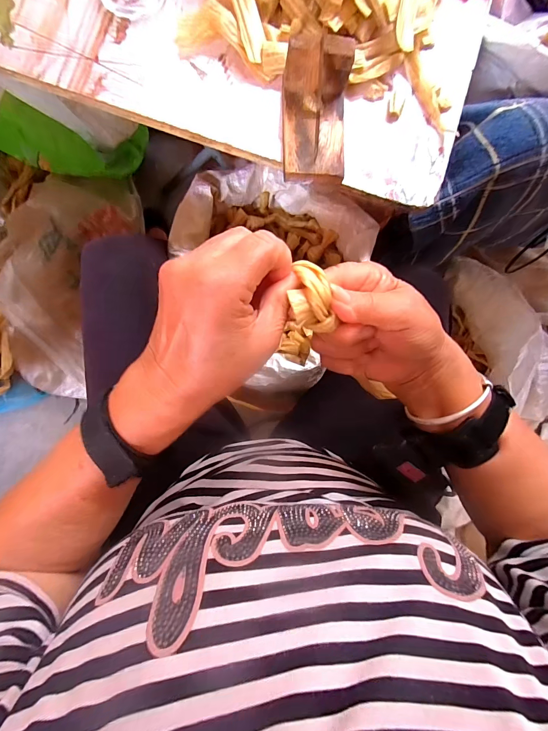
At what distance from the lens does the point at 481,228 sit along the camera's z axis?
1.547 ft

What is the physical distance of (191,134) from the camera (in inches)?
13.63

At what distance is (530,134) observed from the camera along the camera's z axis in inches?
14.44

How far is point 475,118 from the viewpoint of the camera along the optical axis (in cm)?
39.8

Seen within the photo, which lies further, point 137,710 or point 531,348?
point 531,348

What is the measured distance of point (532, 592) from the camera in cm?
21.6

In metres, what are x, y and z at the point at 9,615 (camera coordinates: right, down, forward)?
(-0.150, 0.142, 0.187)

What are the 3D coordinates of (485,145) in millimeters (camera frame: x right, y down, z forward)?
(245, -255, 383)

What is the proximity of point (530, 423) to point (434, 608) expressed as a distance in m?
0.620

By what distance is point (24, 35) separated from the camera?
0.329 m

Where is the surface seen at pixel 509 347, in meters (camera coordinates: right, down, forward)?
(0.438, -0.033, 0.613)

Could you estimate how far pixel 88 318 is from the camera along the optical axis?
1.202 feet

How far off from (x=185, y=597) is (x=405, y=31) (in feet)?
1.706

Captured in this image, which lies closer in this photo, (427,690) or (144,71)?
(427,690)

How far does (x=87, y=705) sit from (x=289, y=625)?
0.088 metres

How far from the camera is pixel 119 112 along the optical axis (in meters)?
0.336

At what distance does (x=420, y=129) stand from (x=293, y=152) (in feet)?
0.506

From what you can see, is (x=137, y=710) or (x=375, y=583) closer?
(x=137, y=710)

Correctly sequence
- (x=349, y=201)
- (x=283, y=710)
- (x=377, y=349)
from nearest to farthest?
(x=283, y=710) → (x=377, y=349) → (x=349, y=201)

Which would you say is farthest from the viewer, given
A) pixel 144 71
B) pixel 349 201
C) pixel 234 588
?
pixel 349 201

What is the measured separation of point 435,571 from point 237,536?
11.5 centimetres

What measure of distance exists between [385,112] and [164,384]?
38.0 centimetres

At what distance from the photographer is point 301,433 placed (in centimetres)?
44.4
